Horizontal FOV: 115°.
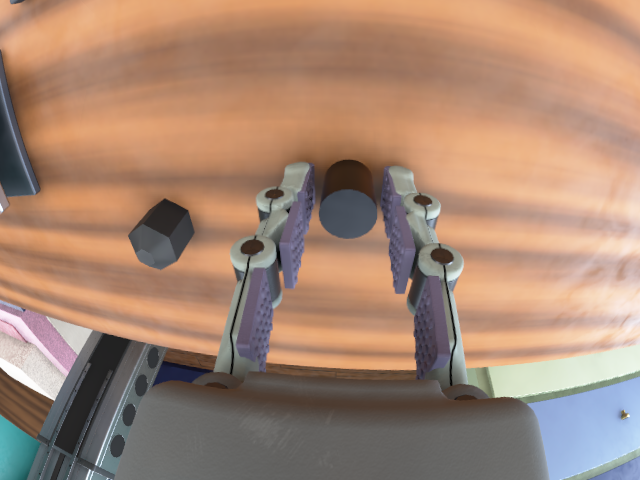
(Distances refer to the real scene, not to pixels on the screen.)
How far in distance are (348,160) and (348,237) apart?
3.7cm

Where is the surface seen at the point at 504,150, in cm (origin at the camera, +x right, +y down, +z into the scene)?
(9.0, -4.4, 13.3)

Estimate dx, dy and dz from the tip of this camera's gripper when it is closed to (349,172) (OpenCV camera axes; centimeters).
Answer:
(0.0, -1.3, -0.5)

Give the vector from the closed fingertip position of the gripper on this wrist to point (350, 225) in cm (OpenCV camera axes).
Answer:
(0.0, 0.9, -0.7)

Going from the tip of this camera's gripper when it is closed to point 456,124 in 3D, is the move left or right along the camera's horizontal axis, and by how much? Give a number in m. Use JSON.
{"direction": "right", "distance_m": 0.050}

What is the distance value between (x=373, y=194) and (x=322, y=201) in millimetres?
22

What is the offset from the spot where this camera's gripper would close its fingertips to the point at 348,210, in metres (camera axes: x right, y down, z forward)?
(-0.001, 0.004, -0.011)

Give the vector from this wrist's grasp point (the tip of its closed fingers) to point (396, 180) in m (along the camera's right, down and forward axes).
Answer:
(0.020, -0.010, -0.007)

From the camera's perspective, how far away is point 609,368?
735mm

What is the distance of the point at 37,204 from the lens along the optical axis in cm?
17.7

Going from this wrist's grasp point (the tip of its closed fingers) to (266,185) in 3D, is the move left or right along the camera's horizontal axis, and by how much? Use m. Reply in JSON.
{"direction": "left", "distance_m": 0.039}

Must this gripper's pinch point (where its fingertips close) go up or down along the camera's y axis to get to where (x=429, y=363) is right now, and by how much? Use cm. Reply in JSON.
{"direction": "down", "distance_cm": 4.7}

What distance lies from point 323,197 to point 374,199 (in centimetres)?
2.1

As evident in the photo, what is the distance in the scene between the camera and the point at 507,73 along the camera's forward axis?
11.0 cm

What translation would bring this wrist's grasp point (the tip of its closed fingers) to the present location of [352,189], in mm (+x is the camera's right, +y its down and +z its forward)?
(0, -4, -17)

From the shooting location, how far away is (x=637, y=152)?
11.6 centimetres

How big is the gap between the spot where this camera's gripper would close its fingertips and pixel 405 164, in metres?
0.035

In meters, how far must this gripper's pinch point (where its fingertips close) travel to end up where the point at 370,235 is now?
0.038

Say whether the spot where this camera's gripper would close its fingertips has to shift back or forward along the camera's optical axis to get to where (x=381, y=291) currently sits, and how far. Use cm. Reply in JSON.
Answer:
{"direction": "forward", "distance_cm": 5.8}

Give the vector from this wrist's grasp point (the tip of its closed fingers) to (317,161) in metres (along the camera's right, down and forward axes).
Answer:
(-0.013, -0.022, 0.009)
